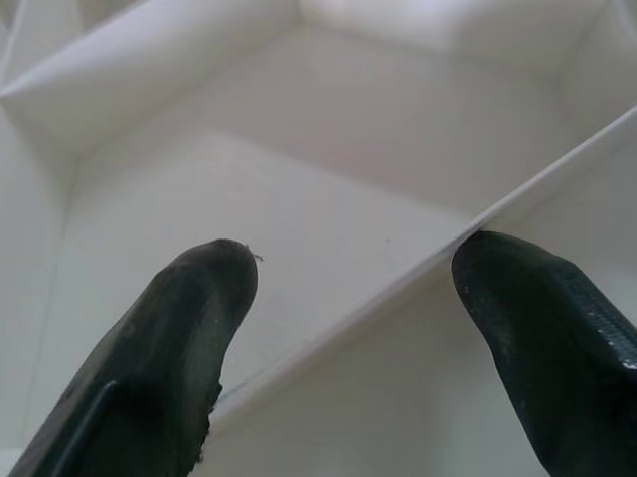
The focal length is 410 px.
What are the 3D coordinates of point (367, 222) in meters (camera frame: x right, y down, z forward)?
(0.018, -0.006, 0.154)

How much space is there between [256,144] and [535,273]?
6.23 inches

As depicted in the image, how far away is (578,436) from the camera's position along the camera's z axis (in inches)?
2.42

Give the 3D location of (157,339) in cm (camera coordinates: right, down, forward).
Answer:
(-2.4, 1.5, 6.1)

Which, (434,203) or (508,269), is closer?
(508,269)

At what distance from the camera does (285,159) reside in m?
0.190

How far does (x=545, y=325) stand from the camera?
0.066 metres

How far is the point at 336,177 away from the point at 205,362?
0.381 ft

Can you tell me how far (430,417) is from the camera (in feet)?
0.310

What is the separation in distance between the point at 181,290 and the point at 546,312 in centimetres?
6.0

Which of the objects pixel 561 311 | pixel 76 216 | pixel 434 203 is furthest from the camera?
pixel 76 216

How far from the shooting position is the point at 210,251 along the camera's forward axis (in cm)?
8.5

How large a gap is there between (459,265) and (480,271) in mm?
11

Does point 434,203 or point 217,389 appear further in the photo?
point 434,203

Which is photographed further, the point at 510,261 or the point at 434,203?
the point at 434,203

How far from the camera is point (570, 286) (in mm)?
65

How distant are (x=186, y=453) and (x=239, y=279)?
3.6 centimetres

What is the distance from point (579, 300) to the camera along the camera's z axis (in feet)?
0.207

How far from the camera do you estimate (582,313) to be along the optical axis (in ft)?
0.202

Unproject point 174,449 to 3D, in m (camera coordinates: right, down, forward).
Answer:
(-0.022, 0.033, 0.063)

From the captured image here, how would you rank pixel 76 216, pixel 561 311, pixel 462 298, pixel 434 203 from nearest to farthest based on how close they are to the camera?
pixel 561 311 → pixel 462 298 → pixel 434 203 → pixel 76 216

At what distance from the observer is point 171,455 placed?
0.207 ft

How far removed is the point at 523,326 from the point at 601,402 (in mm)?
17
